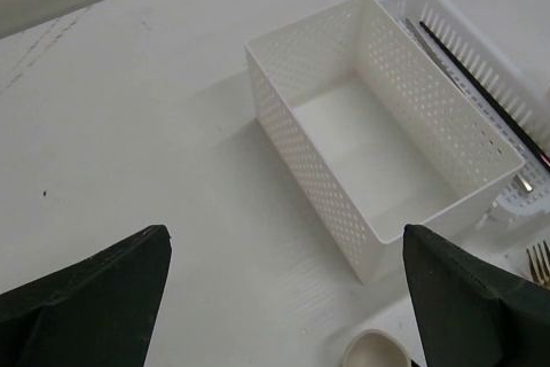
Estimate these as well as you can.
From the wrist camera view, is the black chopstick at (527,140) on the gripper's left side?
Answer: No.
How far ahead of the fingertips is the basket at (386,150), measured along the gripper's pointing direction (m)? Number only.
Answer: 0.208
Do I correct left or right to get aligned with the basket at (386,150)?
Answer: right
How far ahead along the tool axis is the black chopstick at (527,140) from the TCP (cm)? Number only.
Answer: 21.3
